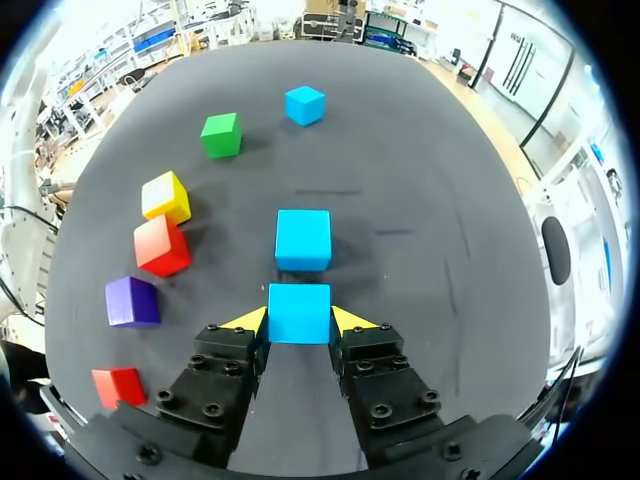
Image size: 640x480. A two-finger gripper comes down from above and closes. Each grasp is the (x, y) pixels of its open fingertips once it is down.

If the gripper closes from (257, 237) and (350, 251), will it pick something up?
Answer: Yes

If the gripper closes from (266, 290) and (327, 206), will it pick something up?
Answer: Yes

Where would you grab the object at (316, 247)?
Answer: [[262, 246], [341, 247]]

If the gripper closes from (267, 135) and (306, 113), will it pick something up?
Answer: No

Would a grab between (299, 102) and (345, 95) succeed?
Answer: No

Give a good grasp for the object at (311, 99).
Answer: [[278, 118], [327, 104]]

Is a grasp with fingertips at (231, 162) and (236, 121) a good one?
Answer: Yes

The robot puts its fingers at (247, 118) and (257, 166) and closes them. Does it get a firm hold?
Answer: No

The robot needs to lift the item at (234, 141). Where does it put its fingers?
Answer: [[200, 145], [251, 137]]

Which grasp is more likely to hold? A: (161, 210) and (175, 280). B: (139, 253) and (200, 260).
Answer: B

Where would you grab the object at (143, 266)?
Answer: [[130, 254], [216, 248]]

